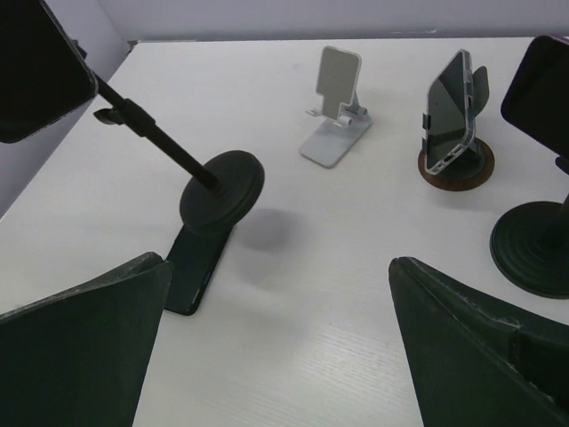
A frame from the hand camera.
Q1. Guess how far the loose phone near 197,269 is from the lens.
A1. 51.7 cm

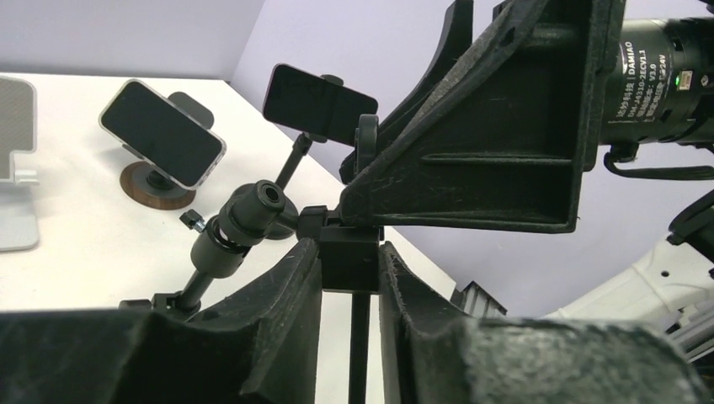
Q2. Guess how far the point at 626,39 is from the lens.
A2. 14.6 cm

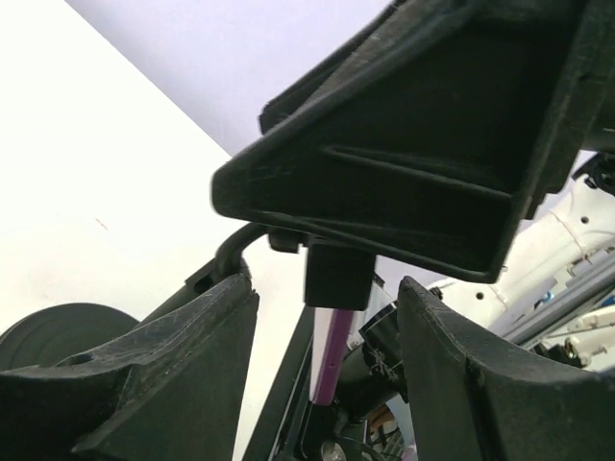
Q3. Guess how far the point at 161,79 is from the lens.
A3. 67.8 cm

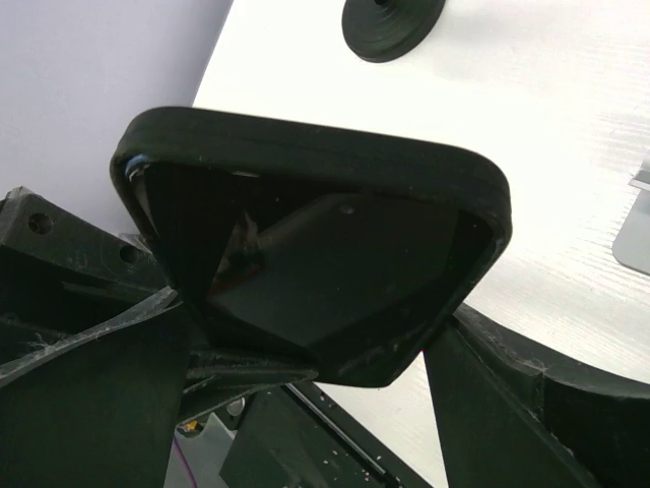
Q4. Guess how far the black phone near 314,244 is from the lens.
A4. 9.0 cm

